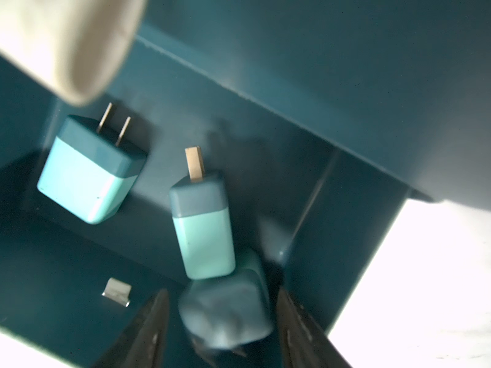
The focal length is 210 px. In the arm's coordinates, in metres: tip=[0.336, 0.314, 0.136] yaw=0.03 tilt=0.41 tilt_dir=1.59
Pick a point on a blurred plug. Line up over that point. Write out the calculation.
Blurred plug: at (224, 315)
Spot straight below the gripper: (224, 286)
Error right in the picture ≈ 0.000 m
Error up in the picture ≈ -0.014 m
Picture right, in the arm's axes = (cos(yaw), sin(yaw)) = (cos(0.03), sin(0.03)) = (1.000, 0.030)
Picture up, in the arm's axes = (-sin(yaw), cos(yaw)) = (-0.030, 1.000)
Move = error right * picture right + error up * picture up = 0.000 * (1.000, 0.030) + (-0.014) * (-0.030, 1.000) = (0.000, -0.014) m
New position = tip + move = (0.336, 0.314) + (0.000, -0.014) = (0.336, 0.300) m
Length of the move = sqrt(0.000^2 + (-0.014)^2) = 0.014 m
Lined up to begin with (within 0.02 m)? 0.014 < 0.02, so yes
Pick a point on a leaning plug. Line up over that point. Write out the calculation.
Leaning plug: at (202, 229)
Spot straight below the gripper: (224, 286)
Error right in the picture ≈ -0.012 m
Error up in the picture ≈ 0.027 m
Picture right, in the arm's axes = (cos(yaw), sin(yaw)) = (cos(0.03), sin(0.03)) = (1.000, 0.030)
Picture up, in the arm's axes = (-sin(yaw), cos(yaw)) = (-0.030, 1.000)
Move = error right * picture right + error up * picture up = -0.012 * (1.000, 0.030) + 0.027 * (-0.030, 1.000) = (-0.013, 0.027) m
New position = tip + move = (0.336, 0.314) + (-0.013, 0.027) = (0.323, 0.341) m
Length of the move = sqrt((-0.013)^2 + 0.027^2) = 0.030 m
Lined up to begin with (within 0.02 m)? 0.030 >= 0.02, so no
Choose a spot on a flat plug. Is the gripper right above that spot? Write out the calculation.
Flat plug: at (86, 171)
Spot straight below the gripper: (224, 286)
Error right in the picture ≈ -0.087 m
Error up in the picture ≈ 0.055 m
Picture right, in the arm's axes = (cos(yaw), sin(yaw)) = (cos(0.03), sin(0.03)) = (1.000, 0.030)
Picture up, in the arm's axes = (-sin(yaw), cos(yaw)) = (-0.030, 1.000)
Move = error right * picture right + error up * picture up = -0.087 * (1.000, 0.030) + 0.055 * (-0.030, 1.000) = (-0.089, 0.052) m
New position = tip + move = (0.336, 0.314) + (-0.089, 0.052) = (0.247, 0.366) m
Length of the move = sqrt((-0.089)^2 + 0.052^2) = 0.103 m
Lined up (within 0.02 m)? 0.103 >= 0.02, so no
